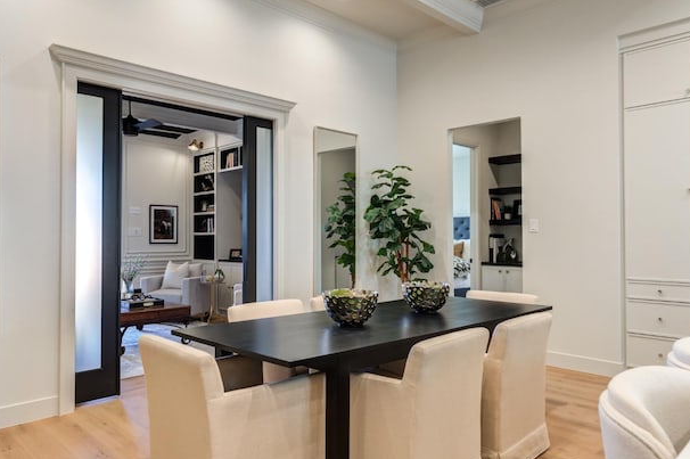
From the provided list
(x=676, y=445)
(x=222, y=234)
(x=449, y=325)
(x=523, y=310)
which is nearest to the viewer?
(x=676, y=445)

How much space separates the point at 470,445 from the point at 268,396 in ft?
3.06

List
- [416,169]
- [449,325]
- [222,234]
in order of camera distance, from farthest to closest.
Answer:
[222,234] > [416,169] > [449,325]

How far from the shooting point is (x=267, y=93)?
4.42m

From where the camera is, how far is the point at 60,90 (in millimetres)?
3219

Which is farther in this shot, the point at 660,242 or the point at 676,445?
the point at 660,242

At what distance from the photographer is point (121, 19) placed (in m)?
3.51

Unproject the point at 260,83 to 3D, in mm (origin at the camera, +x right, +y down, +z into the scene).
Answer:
(-745, -1280, 4367)

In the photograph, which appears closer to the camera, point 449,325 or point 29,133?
point 449,325

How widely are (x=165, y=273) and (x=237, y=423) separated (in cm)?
593

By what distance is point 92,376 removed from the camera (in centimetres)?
339

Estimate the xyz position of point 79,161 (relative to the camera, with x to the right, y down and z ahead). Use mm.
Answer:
(-1793, -461, 3346)

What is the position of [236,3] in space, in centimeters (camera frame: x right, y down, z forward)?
(-92, -190, 419)

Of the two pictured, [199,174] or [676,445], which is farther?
[199,174]

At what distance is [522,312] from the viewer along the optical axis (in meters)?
2.75

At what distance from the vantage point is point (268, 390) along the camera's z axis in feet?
5.75

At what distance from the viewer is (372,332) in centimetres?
220

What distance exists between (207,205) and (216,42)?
427cm

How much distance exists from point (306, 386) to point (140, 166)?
6816mm

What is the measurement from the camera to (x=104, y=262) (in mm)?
3436

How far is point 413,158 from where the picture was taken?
560cm

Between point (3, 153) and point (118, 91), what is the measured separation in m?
0.86

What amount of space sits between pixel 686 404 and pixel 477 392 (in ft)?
3.87
